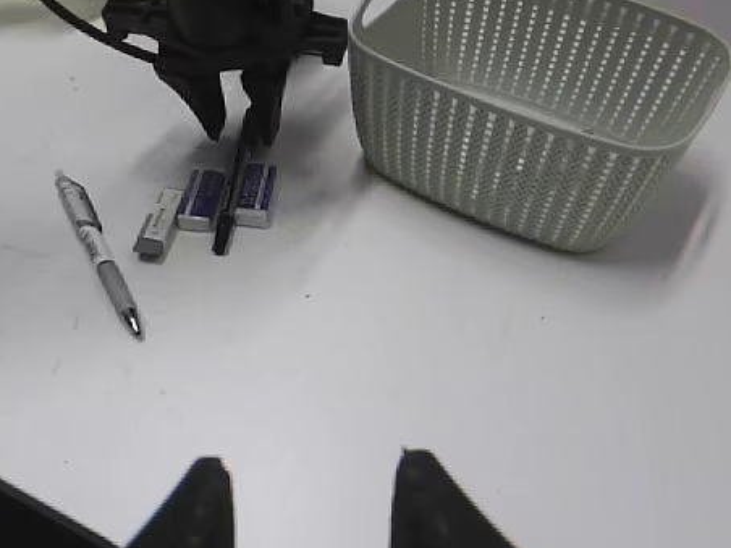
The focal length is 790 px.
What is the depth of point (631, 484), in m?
0.379
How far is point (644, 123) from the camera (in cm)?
52.6
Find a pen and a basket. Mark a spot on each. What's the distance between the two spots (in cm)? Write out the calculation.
Pen: pixel (75, 199), depth ≈ 48.0 cm
Basket: pixel (489, 139), depth ≈ 43.1 cm
Gap across the image ≈ 24.1 cm
Depth gap = 48.0 - 43.1 = 4.9 cm
Distance = √(gap across the image² + depth gap²) = √(24.1² + 4.9²) = 24.6 cm
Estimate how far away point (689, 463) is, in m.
0.388
